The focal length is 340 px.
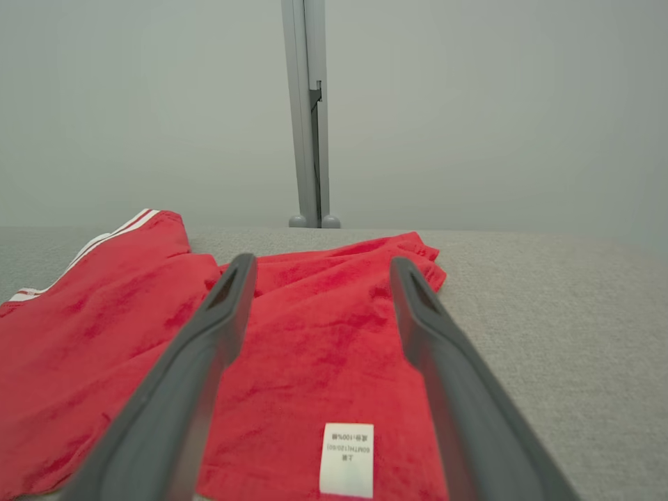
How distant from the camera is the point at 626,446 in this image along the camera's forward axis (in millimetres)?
181

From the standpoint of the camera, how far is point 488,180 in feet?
2.081

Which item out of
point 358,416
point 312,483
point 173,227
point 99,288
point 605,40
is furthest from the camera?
point 605,40

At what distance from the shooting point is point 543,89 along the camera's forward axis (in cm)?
54.6

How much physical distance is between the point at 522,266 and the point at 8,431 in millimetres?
402

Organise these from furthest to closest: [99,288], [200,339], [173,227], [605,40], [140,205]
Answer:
[140,205] → [605,40] → [173,227] → [99,288] → [200,339]

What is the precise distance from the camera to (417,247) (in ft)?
1.066

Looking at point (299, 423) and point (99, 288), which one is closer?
point (299, 423)

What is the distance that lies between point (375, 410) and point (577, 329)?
0.579ft

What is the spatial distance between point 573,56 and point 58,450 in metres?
0.743

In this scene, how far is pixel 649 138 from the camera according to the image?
56.1cm

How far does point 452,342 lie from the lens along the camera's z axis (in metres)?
0.078

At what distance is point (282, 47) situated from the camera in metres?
0.559

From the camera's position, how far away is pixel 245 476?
16.4 centimetres

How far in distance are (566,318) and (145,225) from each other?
38.4cm

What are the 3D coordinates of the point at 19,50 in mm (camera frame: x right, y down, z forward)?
(-598, -380, 598)

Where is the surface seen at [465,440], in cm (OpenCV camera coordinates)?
(2.4, 3.4, 6.1)

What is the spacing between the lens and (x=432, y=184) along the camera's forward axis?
0.651 meters

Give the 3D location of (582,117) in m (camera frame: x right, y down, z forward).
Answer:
(0.413, -0.222, 0.559)

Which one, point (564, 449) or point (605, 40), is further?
point (605, 40)

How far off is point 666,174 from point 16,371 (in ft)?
2.984

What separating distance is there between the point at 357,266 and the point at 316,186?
1.462 feet

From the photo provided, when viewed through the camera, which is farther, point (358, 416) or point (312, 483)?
point (358, 416)
